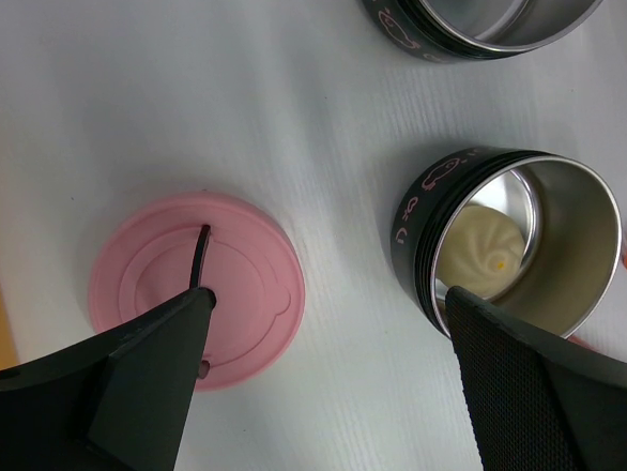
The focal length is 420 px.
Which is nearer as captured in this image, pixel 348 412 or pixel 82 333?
pixel 82 333

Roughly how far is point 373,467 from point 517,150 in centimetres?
26.2

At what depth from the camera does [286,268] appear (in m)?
0.248

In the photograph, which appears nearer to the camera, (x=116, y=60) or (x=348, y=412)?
(x=116, y=60)

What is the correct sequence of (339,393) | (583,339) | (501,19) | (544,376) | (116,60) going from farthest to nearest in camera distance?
(583,339)
(339,393)
(501,19)
(116,60)
(544,376)

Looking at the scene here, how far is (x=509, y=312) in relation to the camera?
281 millimetres

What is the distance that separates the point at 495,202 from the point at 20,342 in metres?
0.310

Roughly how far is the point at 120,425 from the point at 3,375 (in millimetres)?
26

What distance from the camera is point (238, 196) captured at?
247mm

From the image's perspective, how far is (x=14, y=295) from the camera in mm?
239

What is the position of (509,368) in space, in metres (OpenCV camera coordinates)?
(0.046, 0.031, 0.095)

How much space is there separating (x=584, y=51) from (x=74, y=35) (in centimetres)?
29.8

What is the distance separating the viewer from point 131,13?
0.212m

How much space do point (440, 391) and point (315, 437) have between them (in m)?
0.102

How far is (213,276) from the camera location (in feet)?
0.796

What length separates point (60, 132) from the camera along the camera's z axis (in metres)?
0.221

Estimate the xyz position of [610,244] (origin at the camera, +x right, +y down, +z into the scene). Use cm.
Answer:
(17.0, 0.5, 23.4)

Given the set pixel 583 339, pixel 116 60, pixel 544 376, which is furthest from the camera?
pixel 583 339

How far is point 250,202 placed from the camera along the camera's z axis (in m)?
0.250

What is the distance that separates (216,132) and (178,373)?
0.151 meters

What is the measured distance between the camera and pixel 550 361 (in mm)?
80

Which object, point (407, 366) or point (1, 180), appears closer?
point (1, 180)

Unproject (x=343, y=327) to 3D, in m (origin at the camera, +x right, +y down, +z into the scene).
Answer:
(0.021, 0.063, 0.286)
